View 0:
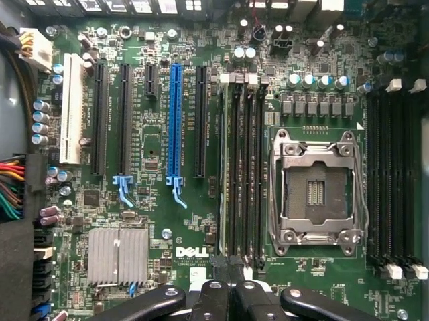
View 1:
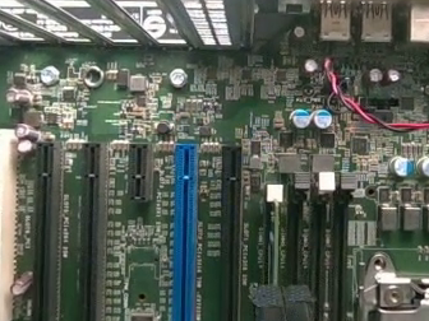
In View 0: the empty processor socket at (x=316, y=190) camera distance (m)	0.219
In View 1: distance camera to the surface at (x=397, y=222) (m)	0.227
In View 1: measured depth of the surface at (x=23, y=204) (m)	0.240
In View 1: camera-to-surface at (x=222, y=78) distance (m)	0.230
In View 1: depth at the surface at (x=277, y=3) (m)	0.200
